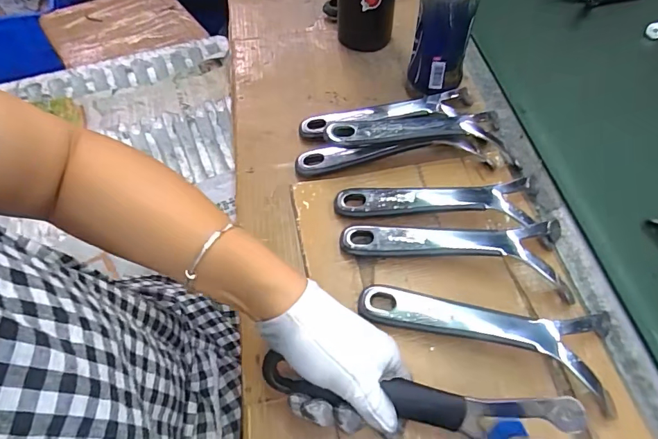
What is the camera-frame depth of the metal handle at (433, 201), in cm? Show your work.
Opposite edges: (334, 210), (522, 211)
Real span across the line of sight ≈ 19.4 cm
Span in pixels = √((522 - 334)² + (211 - 210)²) = 188 px
Focal length ≈ 430 px
Depth = focal length · real span / span in pixels = 430 · 19.4 / 188 = 44.4 cm
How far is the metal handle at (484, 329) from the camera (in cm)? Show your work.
Opposite edges: (358, 297), (607, 397)
Real span across the line of sight ≈ 23.3 cm
Span in pixels = √((607 - 358)² + (397 - 297)²) = 268 px
Depth = focal length · real span / span in pixels = 430 · 23.3 / 268 = 37.4 cm
